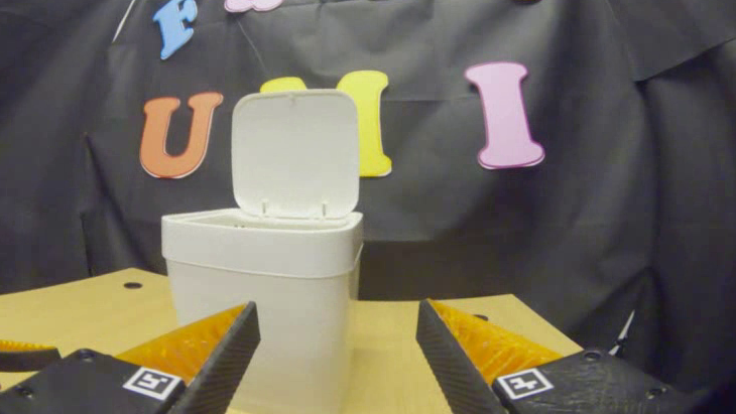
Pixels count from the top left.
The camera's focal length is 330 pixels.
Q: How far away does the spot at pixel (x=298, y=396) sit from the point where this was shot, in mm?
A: 296 mm
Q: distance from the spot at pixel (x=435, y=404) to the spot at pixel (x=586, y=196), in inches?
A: 24.8 in
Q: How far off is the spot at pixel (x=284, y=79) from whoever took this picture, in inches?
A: 31.2 in
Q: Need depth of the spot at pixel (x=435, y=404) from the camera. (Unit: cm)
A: 36.8 cm
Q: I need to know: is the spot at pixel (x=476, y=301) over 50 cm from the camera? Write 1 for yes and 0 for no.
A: 1
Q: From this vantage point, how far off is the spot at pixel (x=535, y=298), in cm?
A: 73.8 cm
